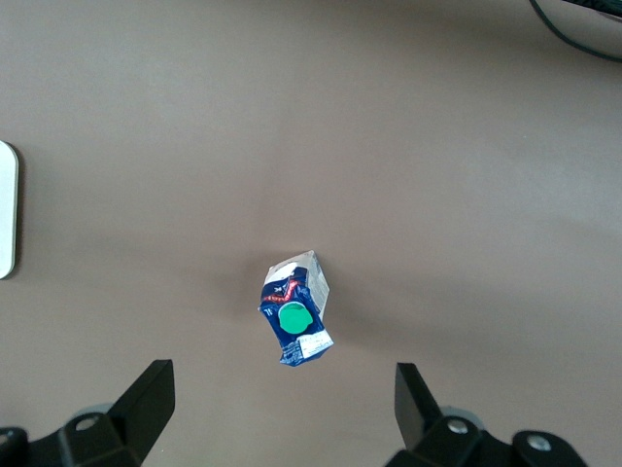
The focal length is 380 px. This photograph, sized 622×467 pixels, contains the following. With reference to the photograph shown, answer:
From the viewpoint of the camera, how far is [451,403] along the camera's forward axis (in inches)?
24.44

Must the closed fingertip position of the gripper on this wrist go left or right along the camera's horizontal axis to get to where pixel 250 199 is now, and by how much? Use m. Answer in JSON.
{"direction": "left", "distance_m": 0.085}

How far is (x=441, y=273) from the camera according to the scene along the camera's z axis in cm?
58.4

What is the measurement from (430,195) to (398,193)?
0.047 metres

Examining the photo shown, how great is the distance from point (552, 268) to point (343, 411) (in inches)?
15.96

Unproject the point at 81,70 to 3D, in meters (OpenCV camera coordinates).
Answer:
(-0.340, -0.240, 0.544)

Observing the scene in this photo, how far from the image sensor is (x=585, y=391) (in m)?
0.612

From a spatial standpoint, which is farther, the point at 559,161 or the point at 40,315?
the point at 40,315

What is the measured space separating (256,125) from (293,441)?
52.4cm

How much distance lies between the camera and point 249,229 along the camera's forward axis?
1.899ft

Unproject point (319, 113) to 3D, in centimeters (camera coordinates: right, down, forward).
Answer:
(0.8, -17.7, 54.7)

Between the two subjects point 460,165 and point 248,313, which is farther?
point 248,313

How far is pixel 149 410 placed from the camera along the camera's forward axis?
127mm

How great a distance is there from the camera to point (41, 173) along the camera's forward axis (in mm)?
572

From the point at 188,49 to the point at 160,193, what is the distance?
8.38 inches

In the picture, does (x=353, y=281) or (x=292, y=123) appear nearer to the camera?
(x=292, y=123)

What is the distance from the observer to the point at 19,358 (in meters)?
0.625

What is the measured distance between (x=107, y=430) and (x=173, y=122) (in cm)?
52.2

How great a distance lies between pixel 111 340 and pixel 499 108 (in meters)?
0.703

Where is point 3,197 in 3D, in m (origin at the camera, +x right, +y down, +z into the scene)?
(-0.479, -0.057, 0.576)

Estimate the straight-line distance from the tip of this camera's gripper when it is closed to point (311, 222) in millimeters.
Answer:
419

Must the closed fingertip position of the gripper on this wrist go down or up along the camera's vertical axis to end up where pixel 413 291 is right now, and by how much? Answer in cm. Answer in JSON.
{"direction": "down", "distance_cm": 2.9}

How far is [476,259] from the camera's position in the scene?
57.8 centimetres

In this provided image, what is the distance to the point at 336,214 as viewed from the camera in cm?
57.2

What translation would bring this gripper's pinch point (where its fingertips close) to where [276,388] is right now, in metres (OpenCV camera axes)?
(-0.051, 0.196, 0.460)
